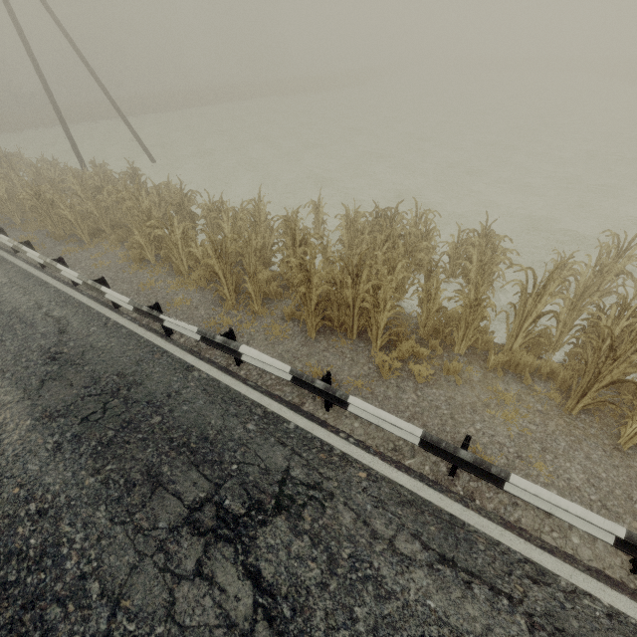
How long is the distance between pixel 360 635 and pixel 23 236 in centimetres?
1479

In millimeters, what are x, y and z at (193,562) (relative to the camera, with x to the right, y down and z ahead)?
(-1423, 2784, 3629)

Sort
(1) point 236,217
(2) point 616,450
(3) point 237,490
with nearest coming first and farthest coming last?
1. (3) point 237,490
2. (2) point 616,450
3. (1) point 236,217

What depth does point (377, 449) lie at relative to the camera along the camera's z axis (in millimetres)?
4750

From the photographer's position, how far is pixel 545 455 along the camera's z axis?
4.60m

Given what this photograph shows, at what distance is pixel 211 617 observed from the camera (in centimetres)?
326

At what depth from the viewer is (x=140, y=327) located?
7047mm

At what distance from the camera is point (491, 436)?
4859 millimetres

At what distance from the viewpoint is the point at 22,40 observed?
1391 centimetres

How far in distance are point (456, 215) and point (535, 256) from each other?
3.64 metres

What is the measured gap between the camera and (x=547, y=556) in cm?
358

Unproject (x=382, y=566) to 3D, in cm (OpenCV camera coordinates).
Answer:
(71, 276, 354)

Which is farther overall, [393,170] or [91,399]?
[393,170]

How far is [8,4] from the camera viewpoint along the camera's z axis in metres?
13.2

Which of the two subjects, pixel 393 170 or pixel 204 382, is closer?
pixel 204 382

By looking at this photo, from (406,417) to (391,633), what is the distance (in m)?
2.63

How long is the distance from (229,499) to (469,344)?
4694mm

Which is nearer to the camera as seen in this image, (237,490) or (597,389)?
(237,490)

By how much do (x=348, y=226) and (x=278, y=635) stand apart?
7.92 meters

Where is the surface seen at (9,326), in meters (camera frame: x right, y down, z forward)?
(-6.97, 0.19, 7.19)

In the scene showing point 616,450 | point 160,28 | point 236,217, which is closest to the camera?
point 616,450

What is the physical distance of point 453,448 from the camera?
3746 mm
